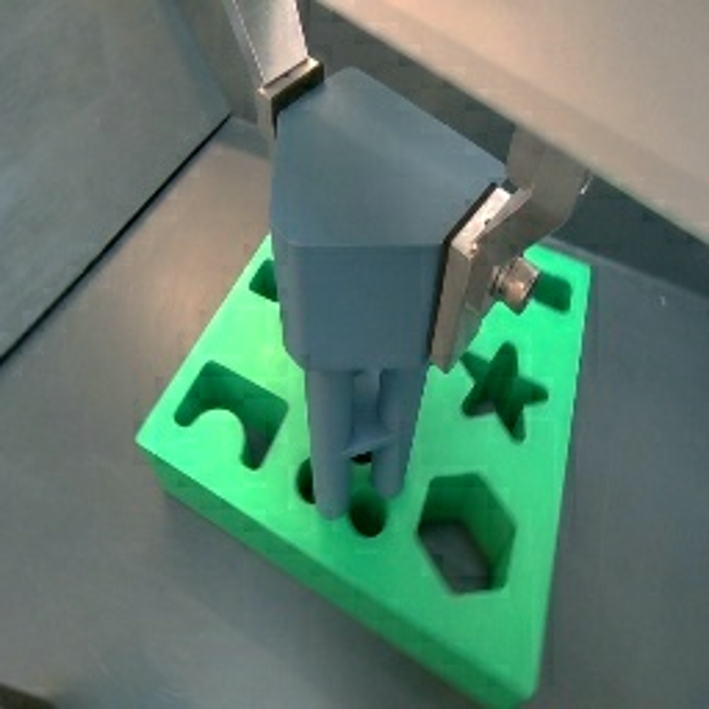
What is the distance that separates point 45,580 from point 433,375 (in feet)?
0.83

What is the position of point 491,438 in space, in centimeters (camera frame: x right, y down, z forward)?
(8.4, 3.7, 24.9)

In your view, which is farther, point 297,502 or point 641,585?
point 641,585

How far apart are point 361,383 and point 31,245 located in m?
0.32

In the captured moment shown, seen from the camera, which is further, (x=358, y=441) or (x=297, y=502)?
(x=297, y=502)

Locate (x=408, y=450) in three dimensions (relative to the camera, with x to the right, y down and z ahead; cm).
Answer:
(2.9, 3.3, 20.1)

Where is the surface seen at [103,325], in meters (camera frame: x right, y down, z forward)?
(-0.200, -0.018, 0.353)

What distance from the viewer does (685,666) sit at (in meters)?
0.24

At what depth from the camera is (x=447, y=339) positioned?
0.13m

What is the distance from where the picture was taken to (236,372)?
27.0 cm

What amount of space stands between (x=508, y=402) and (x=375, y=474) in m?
0.12

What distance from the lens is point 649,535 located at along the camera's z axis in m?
0.27

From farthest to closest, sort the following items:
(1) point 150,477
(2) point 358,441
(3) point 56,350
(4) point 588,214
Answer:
(4) point 588,214 → (3) point 56,350 → (1) point 150,477 → (2) point 358,441

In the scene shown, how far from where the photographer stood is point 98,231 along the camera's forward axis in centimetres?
39.3

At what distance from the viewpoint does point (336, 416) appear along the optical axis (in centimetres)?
17.1

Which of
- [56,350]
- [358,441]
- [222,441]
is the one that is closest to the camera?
[358,441]

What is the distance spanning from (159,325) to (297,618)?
0.21 m

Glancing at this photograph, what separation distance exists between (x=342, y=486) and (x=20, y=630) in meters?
0.20

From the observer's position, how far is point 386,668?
9.40 inches

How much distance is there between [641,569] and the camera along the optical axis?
0.867ft

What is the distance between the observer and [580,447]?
11.93 inches

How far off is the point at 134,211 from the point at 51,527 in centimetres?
23.6

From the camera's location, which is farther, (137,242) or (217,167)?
(217,167)
